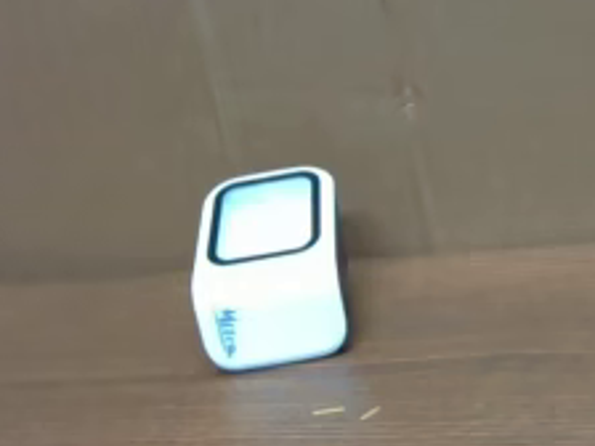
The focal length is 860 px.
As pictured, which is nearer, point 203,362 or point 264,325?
point 264,325

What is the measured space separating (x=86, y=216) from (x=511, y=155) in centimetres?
36.1

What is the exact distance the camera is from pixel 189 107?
68.6 centimetres

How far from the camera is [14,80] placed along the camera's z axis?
0.733 metres

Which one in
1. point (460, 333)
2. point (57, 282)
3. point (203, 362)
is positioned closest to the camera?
point (460, 333)

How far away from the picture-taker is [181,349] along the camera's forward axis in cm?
60.7

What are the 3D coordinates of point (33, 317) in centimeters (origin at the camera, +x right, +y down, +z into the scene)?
(-20.1, 7.5, 72.3)

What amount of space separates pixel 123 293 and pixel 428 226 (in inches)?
10.01

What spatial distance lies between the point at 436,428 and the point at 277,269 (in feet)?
0.479

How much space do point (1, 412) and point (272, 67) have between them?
295 mm

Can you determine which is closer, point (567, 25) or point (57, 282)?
point (567, 25)

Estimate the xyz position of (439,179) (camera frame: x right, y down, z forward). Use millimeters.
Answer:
(107, -32, 635)

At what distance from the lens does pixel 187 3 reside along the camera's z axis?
653 millimetres

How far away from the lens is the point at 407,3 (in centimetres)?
59.4

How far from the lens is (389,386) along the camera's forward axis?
49.5 centimetres

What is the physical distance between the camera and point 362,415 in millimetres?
472

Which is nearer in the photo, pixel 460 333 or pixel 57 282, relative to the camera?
pixel 460 333

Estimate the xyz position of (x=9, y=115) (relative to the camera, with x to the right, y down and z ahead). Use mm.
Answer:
(-223, -84, 747)

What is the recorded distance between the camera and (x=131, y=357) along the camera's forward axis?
612 millimetres

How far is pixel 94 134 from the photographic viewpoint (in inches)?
28.56

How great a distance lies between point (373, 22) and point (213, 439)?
11.89 inches

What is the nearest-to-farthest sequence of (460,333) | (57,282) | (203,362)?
(460,333), (203,362), (57,282)

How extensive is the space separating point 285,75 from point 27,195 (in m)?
0.262
